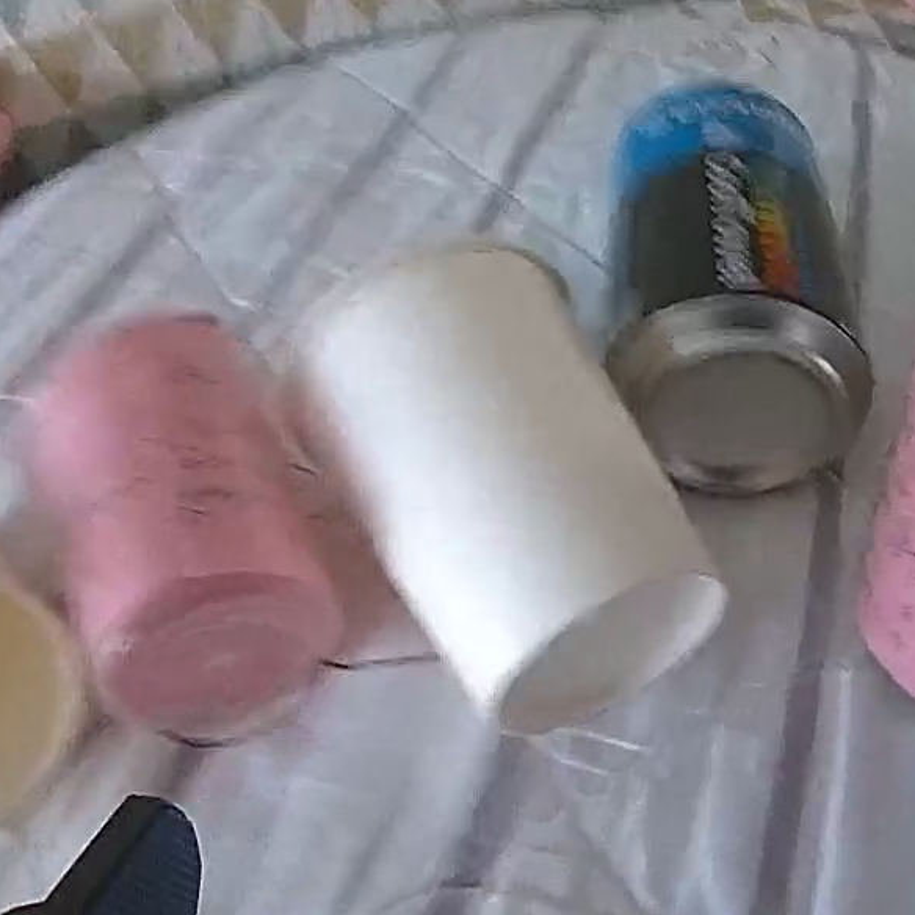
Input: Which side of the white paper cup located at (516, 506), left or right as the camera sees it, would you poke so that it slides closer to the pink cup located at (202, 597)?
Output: Right.
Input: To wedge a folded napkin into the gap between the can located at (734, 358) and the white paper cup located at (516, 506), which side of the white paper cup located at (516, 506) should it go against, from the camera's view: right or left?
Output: Right.
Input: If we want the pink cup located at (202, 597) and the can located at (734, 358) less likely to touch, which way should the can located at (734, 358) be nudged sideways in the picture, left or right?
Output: Right.
